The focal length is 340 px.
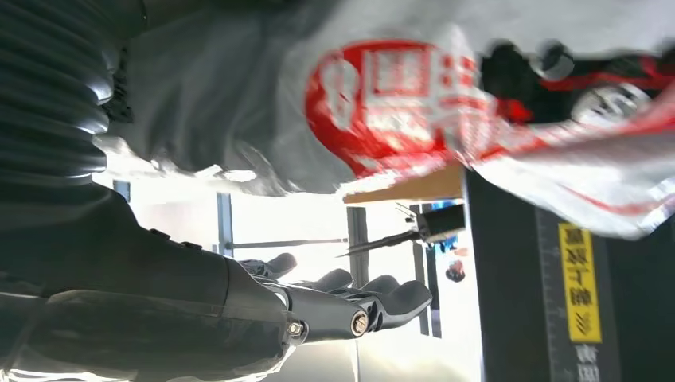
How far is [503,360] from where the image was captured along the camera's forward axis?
0.949ft

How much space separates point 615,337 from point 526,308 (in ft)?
0.217

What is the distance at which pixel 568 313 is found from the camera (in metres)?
0.278

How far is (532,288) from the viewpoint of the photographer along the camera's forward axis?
11.24 inches

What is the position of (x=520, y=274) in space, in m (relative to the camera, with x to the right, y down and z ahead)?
(0.156, 0.067, 0.289)

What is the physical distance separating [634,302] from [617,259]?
35 millimetres

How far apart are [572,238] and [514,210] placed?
0.162 feet

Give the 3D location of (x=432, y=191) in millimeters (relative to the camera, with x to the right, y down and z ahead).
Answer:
(125, -5, 447)

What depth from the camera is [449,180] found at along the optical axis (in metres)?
0.438

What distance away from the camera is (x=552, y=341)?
280 mm

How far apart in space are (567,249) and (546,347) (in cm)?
8.3

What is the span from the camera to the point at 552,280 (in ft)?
0.926

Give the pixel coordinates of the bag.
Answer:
(381, 103)

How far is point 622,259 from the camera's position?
0.271 metres

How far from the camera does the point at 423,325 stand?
3223 millimetres
